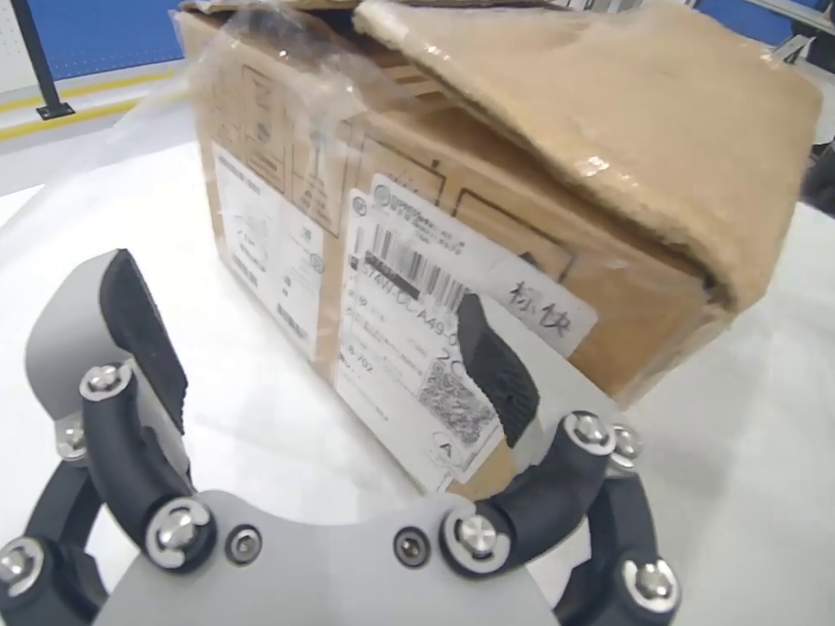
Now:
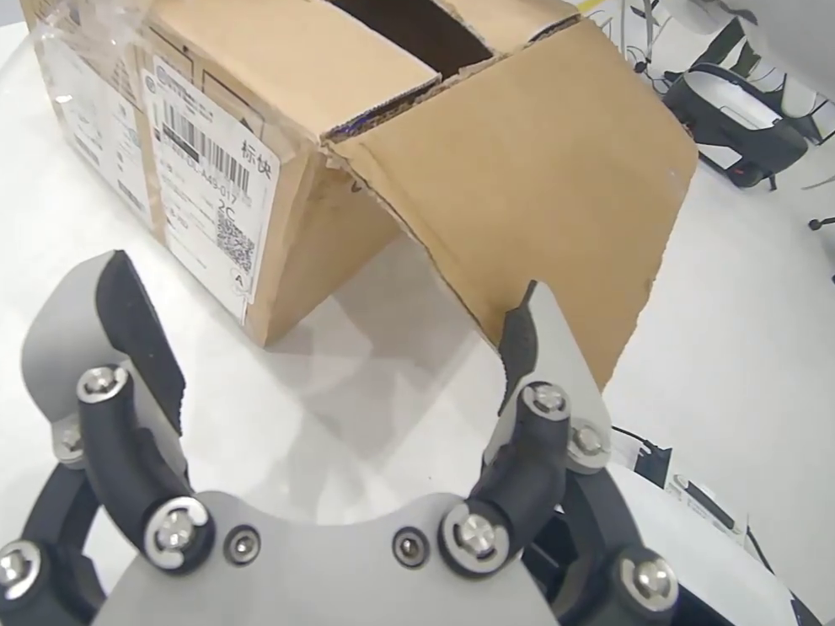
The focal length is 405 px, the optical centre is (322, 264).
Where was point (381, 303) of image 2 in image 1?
hidden
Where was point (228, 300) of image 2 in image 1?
[416, 465]
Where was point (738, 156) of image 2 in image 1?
out of view
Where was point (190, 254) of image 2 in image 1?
[366, 399]
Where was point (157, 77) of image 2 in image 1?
[373, 198]
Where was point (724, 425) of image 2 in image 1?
out of view
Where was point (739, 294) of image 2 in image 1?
out of view
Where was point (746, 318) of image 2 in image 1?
out of view
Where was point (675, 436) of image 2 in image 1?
out of view
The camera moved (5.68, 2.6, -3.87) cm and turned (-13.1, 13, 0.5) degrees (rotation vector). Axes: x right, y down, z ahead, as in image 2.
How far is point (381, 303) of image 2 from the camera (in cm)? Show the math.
Match in image 1: hidden, so can't triangulate
Depth ~ 29.3 cm
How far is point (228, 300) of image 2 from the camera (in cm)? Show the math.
Match in image 1: (416, 465)
Lens distortion: small
Corrected for the turn = (416, 465) rotated by (13.1, -13, -0.5) degrees = (320, 356)
Parallax in x = 320 - 228 = 92 px
Pixels from centre = 320 - 322 = -2 px
Depth = (focal length * move right - pixels from centre * move ahead) / parallax = (405 * 5.68 - (-2) * (-3.87)) / 92 = (2300.4 - 7.74) / 92 = 2292.66 / 92 = 24.9 cm
